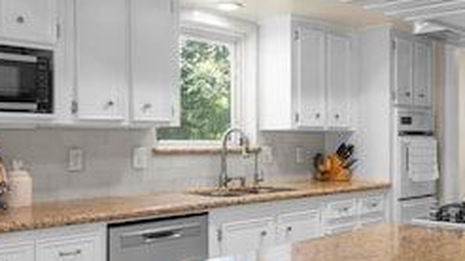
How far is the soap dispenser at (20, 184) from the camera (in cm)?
305.5
